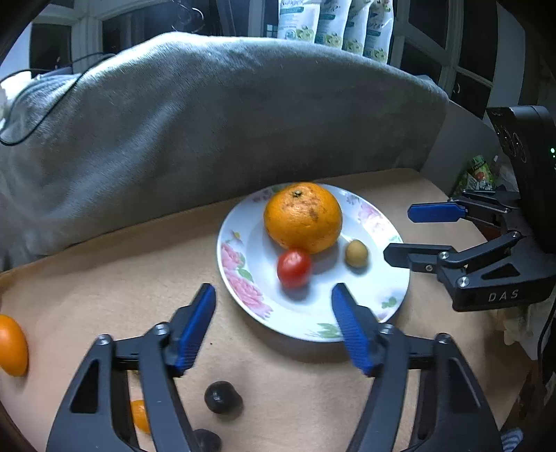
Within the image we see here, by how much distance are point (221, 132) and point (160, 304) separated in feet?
0.530

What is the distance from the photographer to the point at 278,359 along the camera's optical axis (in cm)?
14.2

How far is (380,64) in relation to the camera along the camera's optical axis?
182mm

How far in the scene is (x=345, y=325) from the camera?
3.39 inches

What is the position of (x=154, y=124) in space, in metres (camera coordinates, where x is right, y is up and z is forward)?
(-0.098, 0.087, 0.140)

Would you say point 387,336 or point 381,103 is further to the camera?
point 381,103

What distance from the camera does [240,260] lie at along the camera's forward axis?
180 millimetres

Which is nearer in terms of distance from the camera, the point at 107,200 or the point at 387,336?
the point at 387,336

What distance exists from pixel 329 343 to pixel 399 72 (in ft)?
1.104

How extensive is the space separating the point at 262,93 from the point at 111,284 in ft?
0.774

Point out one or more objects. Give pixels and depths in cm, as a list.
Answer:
- plate (396,278): 16.7 cm

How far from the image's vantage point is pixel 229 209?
228 millimetres

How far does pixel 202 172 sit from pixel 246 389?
188mm

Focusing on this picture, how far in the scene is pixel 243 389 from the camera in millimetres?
123

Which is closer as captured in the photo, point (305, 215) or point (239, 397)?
point (239, 397)

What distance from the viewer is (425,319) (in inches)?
6.26

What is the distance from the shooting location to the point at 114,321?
0.467 ft

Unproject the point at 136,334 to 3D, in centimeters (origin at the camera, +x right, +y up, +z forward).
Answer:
(-11.9, -8.9, 14.0)
